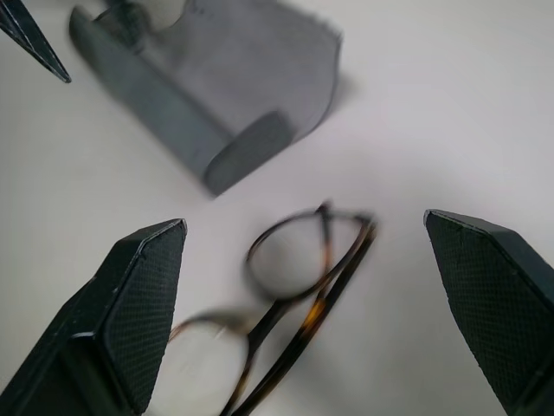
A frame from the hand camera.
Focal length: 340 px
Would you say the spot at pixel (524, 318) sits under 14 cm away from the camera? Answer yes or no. Yes
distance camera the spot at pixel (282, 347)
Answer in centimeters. 14 cm
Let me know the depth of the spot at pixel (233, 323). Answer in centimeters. 14 cm
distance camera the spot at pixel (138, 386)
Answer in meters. 0.07 m
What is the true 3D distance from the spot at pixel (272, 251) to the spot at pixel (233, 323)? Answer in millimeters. 36 mm
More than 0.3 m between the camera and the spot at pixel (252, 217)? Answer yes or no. No
